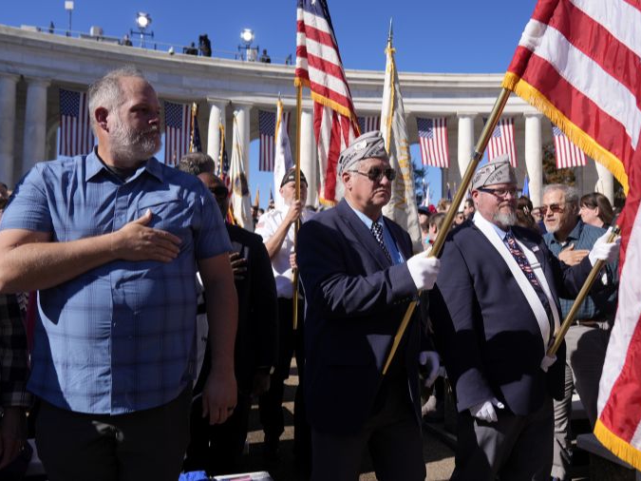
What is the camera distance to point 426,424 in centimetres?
737

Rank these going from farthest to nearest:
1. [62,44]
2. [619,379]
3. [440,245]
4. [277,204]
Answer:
[62,44] > [277,204] > [440,245] > [619,379]

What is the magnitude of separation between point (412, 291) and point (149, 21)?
3899cm

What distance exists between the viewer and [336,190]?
705cm

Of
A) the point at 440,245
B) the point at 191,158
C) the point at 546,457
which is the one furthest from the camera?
the point at 191,158

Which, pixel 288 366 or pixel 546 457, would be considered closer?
pixel 546 457

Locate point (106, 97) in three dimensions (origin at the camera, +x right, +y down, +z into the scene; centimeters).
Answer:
(-88, -59, 283)

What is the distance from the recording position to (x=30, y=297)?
4.57 meters

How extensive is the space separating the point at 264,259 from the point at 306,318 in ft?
4.55

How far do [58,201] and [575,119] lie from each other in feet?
7.70

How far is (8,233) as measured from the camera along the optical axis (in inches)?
104

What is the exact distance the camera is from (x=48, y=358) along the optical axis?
272cm

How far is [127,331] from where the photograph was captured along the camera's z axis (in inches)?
105

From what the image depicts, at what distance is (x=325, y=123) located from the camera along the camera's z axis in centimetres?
703

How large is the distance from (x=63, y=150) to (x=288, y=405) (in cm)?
2348

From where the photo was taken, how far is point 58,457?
2672 mm

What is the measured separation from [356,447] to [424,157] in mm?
31252

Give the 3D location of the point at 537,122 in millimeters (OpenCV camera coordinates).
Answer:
(12668, -6923, 38302)

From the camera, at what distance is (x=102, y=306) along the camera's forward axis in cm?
265

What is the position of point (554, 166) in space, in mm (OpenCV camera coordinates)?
(15176, -4786, 42463)

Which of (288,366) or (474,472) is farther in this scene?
(288,366)

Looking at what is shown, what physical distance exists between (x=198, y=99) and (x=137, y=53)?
3.69 meters

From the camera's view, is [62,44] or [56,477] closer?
[56,477]
